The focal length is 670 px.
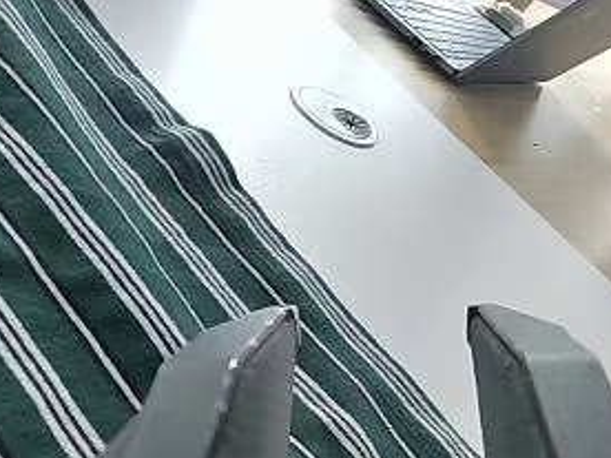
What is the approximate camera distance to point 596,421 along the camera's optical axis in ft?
0.21

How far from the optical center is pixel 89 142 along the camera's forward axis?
0.27m

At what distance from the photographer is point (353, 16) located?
61.3cm

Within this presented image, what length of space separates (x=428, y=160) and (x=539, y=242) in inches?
3.65

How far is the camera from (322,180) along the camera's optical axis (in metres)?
0.35

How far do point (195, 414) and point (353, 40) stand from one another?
51.7 centimetres

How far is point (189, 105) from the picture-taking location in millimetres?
340

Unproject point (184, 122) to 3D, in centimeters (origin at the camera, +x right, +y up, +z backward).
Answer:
(-5.4, 4.8, -32.1)

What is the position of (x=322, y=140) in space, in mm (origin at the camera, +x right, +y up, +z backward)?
(10, 49, -388)

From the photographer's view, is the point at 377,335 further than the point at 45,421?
Yes

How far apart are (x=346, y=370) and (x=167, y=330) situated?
66 millimetres

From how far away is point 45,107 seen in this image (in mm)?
274

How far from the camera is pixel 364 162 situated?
0.40m

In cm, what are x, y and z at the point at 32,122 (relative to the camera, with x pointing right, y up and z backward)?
(-9.9, 3.8, -26.2)

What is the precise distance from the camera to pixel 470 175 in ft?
1.53

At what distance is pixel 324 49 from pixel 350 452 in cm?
35.8

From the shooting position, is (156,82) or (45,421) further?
(156,82)

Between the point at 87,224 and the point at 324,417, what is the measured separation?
0.10 m

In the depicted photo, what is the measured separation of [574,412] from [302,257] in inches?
8.84

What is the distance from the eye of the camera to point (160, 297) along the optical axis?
22.2 cm
